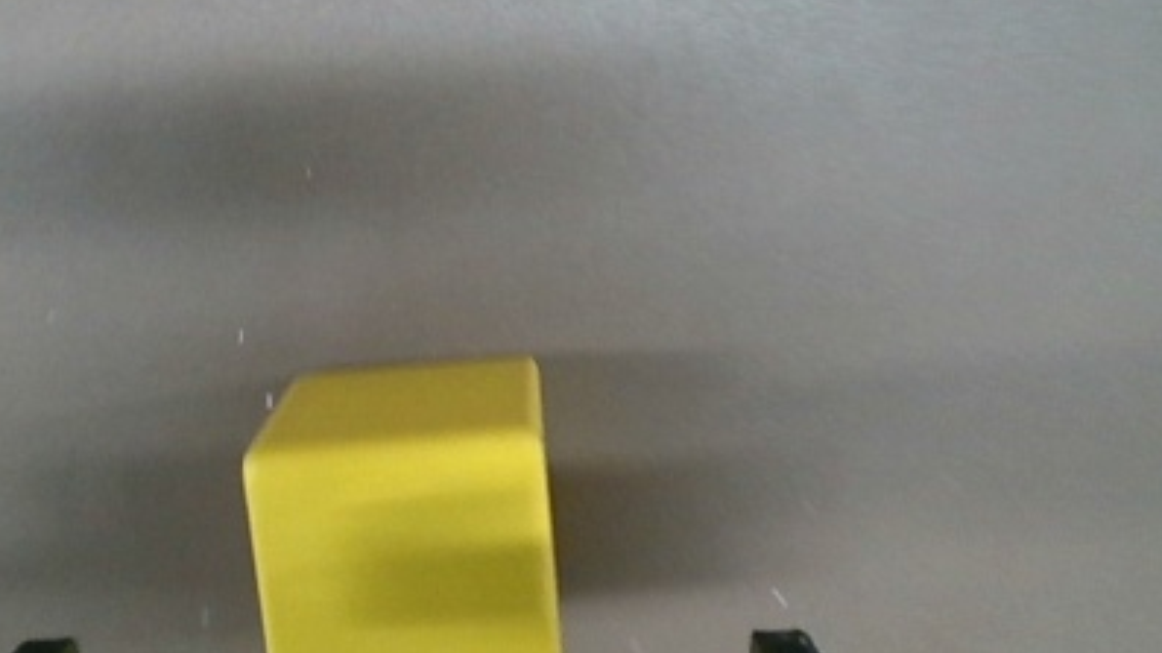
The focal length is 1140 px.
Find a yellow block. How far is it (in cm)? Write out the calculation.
Location: (399, 499)
Endpoints: (256, 556), (548, 531)
Size in pixels = √((548 − 256)² + (556 − 531)²) = 293 px
Physical size ≈ 4.4 cm
Depth = focal length × physical size / size in pixels = 1140 × 4.4 / 293 = 17.1 cm
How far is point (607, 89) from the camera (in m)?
0.212
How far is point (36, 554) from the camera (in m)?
0.231
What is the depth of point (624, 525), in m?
0.227
